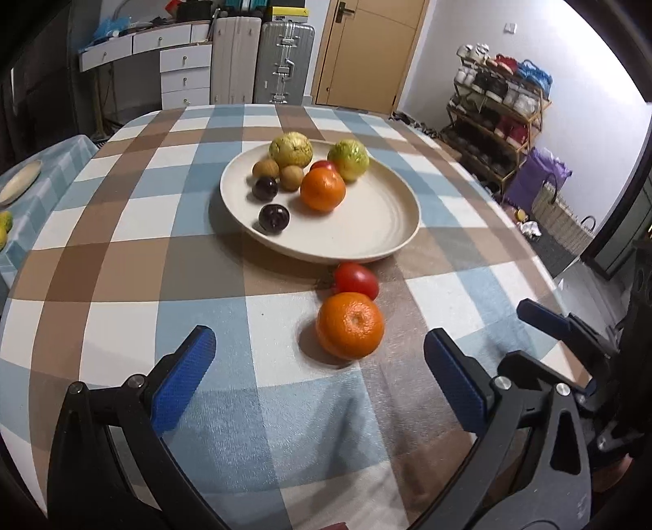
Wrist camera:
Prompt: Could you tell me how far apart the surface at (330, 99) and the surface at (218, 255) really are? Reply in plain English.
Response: Roughly 2894 mm in a straight line.

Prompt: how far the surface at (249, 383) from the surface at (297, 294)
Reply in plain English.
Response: Roughly 85 mm in a straight line.

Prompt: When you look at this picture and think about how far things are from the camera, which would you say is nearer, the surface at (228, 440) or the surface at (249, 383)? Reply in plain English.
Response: The surface at (228, 440) is closest.

